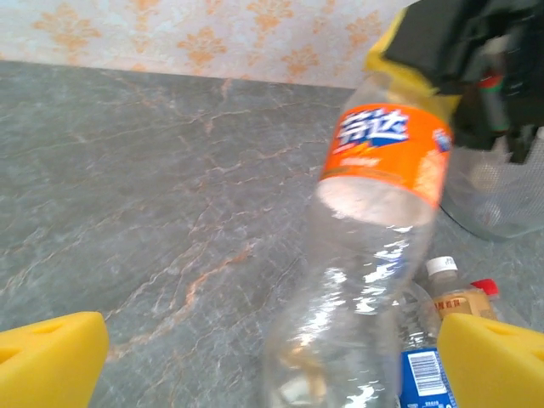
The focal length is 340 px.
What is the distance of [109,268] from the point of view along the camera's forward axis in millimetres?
285

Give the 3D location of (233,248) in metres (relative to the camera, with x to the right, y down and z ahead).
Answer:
(-0.035, 0.044, 0.336)

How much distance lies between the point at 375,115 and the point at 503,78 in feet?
0.202

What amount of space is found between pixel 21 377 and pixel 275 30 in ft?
1.434

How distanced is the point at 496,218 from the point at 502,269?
81mm

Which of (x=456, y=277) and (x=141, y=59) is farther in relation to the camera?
(x=141, y=59)

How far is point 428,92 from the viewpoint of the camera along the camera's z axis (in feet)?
0.624

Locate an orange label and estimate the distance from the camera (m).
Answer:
(382, 162), 0.175 m

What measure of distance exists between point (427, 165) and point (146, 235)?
24.4 cm

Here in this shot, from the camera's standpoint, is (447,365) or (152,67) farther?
(152,67)

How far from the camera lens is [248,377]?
0.285 metres

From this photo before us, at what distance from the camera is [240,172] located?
0.385 metres

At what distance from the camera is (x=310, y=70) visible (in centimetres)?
49.5

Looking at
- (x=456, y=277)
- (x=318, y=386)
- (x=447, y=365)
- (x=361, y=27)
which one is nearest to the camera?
(x=447, y=365)

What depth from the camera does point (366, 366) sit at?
157 millimetres

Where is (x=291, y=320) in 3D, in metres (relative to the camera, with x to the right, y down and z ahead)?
(0.012, 0.059, 0.170)

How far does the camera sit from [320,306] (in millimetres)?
167

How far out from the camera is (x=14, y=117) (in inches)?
12.49
